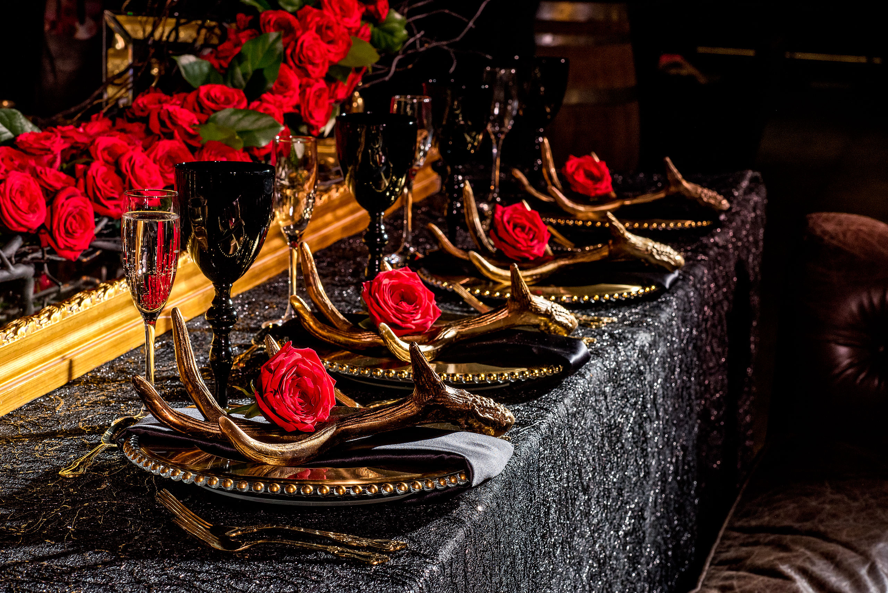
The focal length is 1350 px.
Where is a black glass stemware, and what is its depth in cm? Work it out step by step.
Pixel: (224, 239)
Endpoints: (220, 404), (225, 161)
Size in pixels = √((225 − 220)² + (404 − 161)²) = 243 px
True size ≈ 23.8 cm
Depth = focal length × true size / size in pixels = 1350 × 23.8 / 243 = 132.2 cm
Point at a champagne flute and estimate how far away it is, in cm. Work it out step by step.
Pixel: (151, 256)
Endpoints: (149, 381), (151, 189)
Size in pixels = √((151 − 149)² + (381 − 189)²) = 192 px
True size ≈ 18.8 cm
Depth = focal length × true size / size in pixels = 1350 × 18.8 / 192 = 132.2 cm
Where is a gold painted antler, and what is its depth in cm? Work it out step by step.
Pixel: (382, 419)
Endpoints: (235, 446), (502, 406)
Size in pixels = √((502 − 235)² + (446 − 406)²) = 270 px
True size ≈ 24.4 cm
Depth = focal length × true size / size in pixels = 1350 × 24.4 / 270 = 122.0 cm
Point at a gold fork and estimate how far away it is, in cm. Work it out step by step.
Pixel: (252, 529)
Endpoints: (156, 499), (403, 549)
Size in pixels = √((403 − 156)² + (549 − 499)²) = 252 px
True size ≈ 21.4 cm
Depth = focal length × true size / size in pixels = 1350 × 21.4 / 252 = 114.6 cm
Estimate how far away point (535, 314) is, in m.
1.500
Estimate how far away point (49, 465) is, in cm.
129.4
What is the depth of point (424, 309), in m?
1.463
